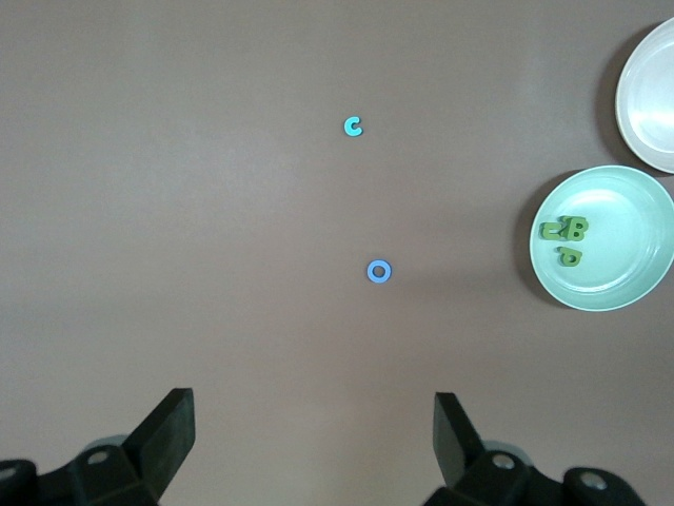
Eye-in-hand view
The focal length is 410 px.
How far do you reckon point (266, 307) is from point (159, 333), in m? 0.169
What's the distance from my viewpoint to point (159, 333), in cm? 60.9
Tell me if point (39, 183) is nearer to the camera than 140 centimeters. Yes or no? Yes.
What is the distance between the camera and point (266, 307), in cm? 59.9
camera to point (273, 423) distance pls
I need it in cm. 62.9
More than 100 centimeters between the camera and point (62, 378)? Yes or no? No.
